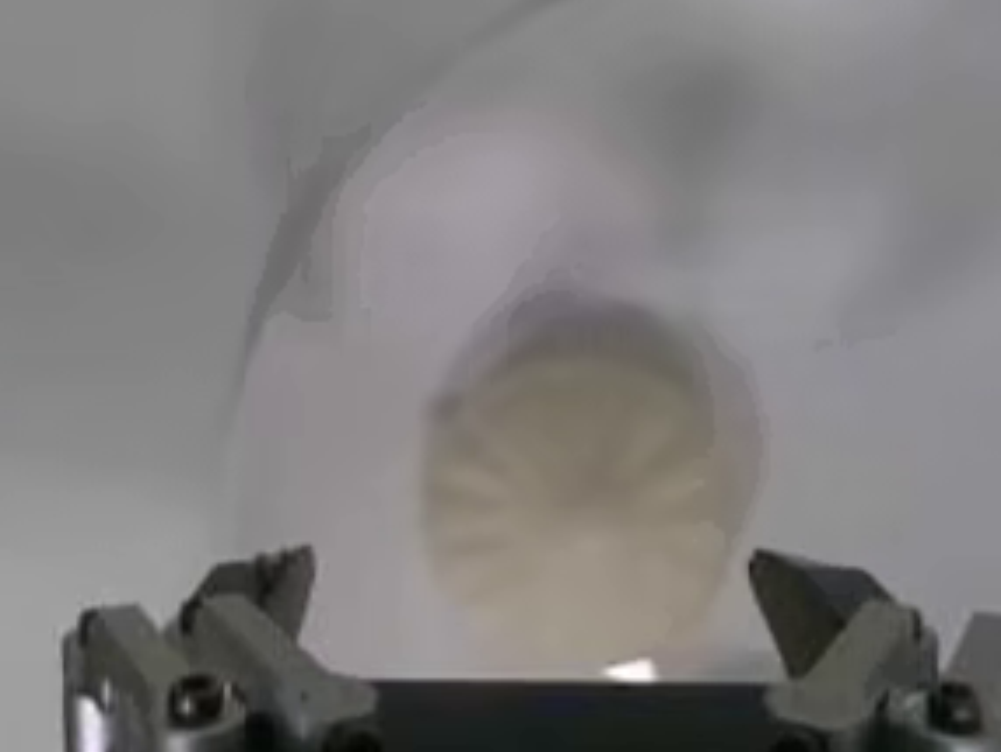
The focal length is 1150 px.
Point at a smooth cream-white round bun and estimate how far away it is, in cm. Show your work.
Position in the image: (582, 487)
Opposite edges: (525, 350), (633, 657)
Size in pixels = √((633 - 525)² + (657 - 350)²) = 325 px
True size ≈ 8.9 cm
Distance = focal length × true size / size in pixels = 1150 × 8.9 / 325 = 31.5 cm
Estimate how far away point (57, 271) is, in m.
0.32
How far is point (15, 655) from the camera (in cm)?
31.5
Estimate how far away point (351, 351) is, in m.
0.31
